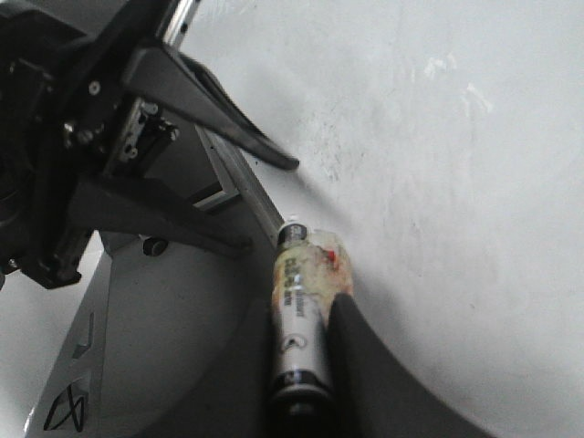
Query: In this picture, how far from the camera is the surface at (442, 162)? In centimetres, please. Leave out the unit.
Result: 22.5
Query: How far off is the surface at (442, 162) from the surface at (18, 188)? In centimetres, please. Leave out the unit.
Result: 20.5
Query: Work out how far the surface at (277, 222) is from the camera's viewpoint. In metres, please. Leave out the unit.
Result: 0.320
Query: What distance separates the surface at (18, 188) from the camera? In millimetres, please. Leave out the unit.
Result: 212
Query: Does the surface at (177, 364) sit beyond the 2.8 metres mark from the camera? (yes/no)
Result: no
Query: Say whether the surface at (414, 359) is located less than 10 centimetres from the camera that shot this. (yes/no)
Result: no
